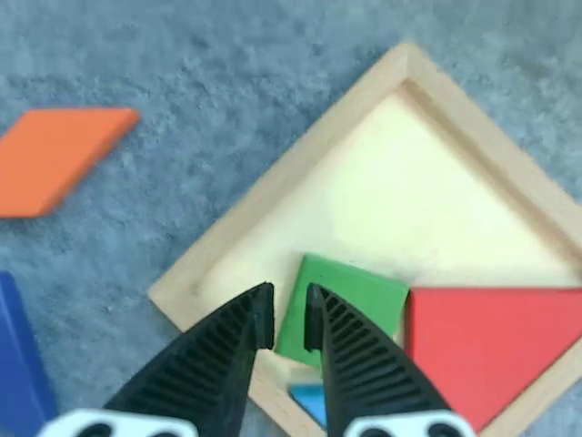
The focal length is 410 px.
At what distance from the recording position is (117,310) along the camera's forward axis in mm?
141

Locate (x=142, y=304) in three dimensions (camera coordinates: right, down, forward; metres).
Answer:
(-0.054, 0.029, 0.141)

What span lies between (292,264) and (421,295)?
0.04m

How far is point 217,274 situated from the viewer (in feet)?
0.45

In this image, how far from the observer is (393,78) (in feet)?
0.43

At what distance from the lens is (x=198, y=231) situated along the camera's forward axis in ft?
0.46

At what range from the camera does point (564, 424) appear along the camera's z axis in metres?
0.14

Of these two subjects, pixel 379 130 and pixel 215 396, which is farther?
pixel 379 130

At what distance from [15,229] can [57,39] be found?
0.217 feet

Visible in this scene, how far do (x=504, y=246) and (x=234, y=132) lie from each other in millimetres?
99

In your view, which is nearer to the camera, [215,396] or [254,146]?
[215,396]

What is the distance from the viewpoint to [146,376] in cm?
8.5

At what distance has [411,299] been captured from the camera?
0.437ft

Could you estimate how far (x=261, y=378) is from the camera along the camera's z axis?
0.13m

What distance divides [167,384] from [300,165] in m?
0.07

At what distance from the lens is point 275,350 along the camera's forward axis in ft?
0.44

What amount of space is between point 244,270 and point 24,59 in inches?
4.08

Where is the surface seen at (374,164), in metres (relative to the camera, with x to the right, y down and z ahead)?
(0.024, -0.018, 0.137)

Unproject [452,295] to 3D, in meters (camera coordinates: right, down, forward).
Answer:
(0.048, 0.024, 0.132)

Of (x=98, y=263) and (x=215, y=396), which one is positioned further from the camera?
(x=98, y=263)

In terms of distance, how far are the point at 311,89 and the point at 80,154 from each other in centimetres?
7.7
